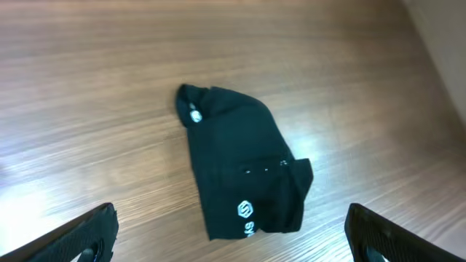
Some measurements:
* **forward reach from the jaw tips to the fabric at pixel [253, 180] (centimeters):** 21
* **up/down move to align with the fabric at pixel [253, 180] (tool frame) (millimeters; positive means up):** -149
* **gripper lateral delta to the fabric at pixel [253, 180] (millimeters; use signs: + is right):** 30
